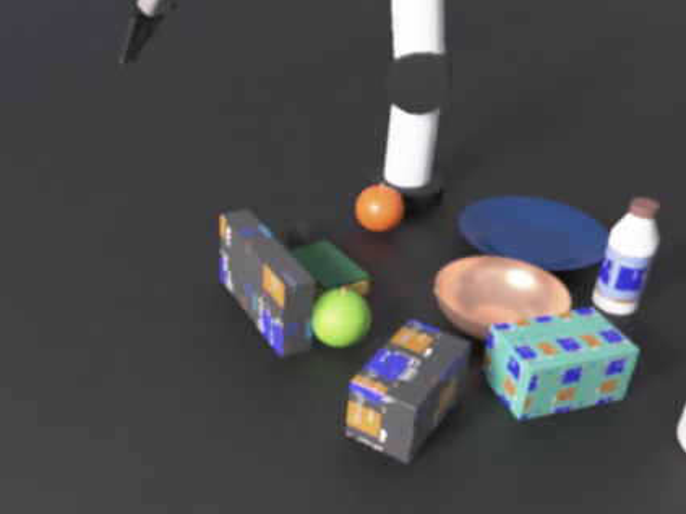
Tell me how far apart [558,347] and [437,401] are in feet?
0.478

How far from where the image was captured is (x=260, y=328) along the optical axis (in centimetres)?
97.3

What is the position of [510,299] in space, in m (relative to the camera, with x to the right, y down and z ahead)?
(0.206, 0.053, 1.053)

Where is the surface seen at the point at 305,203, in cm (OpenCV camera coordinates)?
(-5.8, -8.1, 125.7)

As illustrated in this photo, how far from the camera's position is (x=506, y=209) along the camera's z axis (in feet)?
4.099

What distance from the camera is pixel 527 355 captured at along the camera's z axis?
2.814ft

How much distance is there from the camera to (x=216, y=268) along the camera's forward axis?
1084 mm

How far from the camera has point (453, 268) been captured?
1.043m

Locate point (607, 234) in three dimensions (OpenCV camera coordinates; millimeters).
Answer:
(361, -30, 1183)

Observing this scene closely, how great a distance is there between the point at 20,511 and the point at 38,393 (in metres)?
0.164

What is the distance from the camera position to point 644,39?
2.075 metres

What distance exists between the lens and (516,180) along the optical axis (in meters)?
1.368

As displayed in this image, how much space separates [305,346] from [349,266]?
6.05 inches

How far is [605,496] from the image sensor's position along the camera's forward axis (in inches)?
31.12

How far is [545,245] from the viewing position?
1.185 m
